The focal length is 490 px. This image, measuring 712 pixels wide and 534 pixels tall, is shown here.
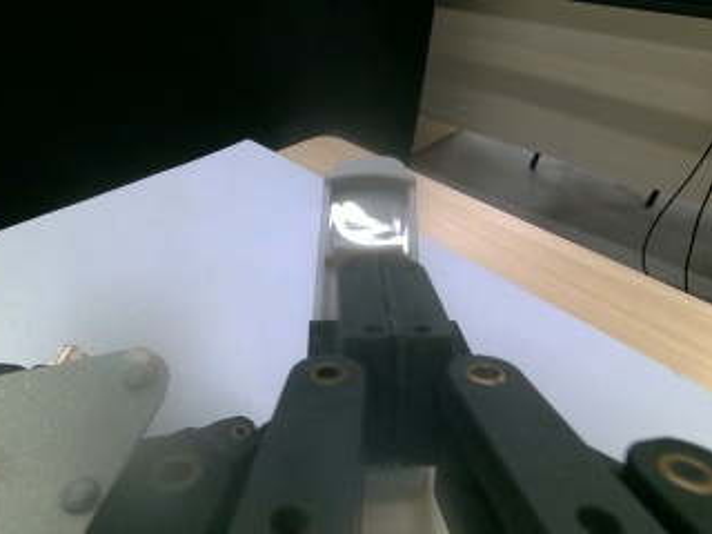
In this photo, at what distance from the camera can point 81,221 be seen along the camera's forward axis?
36.4 cm

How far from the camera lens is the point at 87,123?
64.8cm

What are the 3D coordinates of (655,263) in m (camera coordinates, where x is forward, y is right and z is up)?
(1.435, 0.863, 0.010)

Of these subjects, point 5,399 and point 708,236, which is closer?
point 5,399

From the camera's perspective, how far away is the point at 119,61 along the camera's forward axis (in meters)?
0.643

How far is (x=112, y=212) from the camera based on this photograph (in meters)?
0.373

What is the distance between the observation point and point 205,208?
0.379 meters

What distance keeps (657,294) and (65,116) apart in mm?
693

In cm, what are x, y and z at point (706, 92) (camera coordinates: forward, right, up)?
(109.9, 77.2, 38.6)

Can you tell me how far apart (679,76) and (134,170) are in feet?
3.835

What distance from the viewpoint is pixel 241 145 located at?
18.43 inches

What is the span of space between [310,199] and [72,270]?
0.592 ft

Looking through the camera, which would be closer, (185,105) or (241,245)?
(241,245)

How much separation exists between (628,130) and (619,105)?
0.217 ft

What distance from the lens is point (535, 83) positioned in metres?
1.326

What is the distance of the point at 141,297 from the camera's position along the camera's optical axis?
0.976 ft

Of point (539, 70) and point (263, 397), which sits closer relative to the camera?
point (263, 397)

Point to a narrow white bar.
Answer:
(370, 205)
